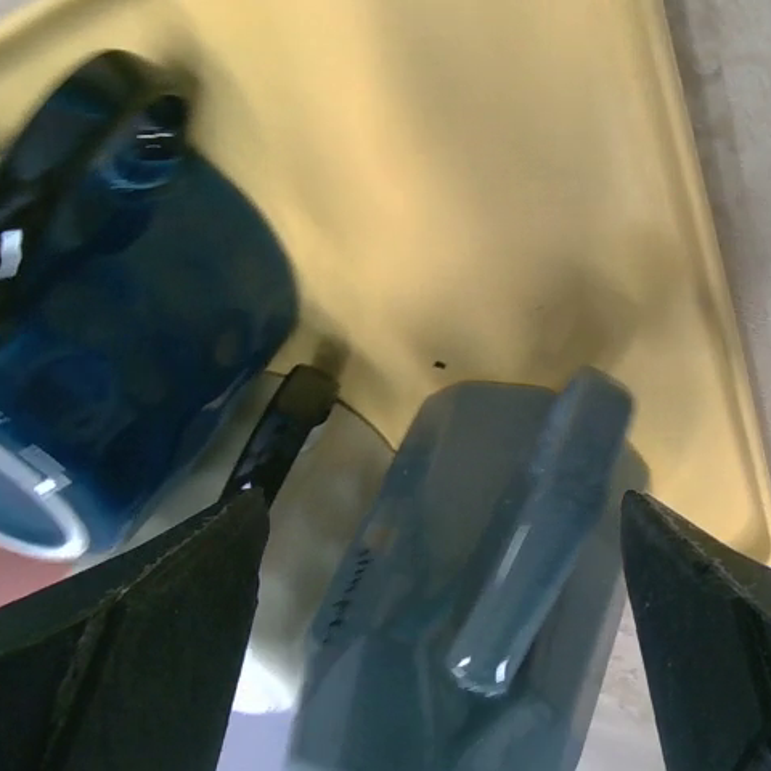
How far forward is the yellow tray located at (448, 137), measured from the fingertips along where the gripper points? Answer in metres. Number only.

0.061

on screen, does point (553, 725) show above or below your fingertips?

below

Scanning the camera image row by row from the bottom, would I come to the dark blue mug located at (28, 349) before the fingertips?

no

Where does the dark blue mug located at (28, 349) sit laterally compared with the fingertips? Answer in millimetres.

83 left

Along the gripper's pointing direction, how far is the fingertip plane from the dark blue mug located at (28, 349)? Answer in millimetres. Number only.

17

